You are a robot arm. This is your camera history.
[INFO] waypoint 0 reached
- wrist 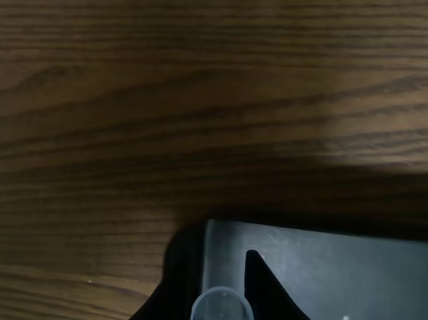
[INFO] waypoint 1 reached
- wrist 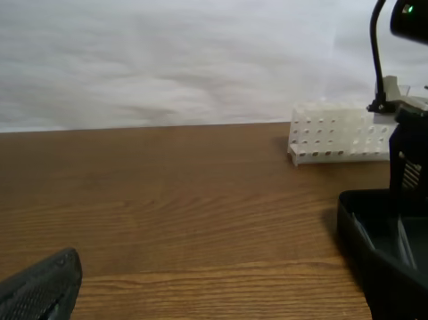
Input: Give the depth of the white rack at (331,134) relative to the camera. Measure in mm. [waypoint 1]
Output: The camera is separated from the white rack at (331,134) by 468 millimetres.
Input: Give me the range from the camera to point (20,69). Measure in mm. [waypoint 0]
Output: From where the picture was taken, point (20,69) is about 164 millimetres away.
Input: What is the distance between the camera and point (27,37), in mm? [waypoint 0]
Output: Point (27,37) sits 161 millimetres from the camera.
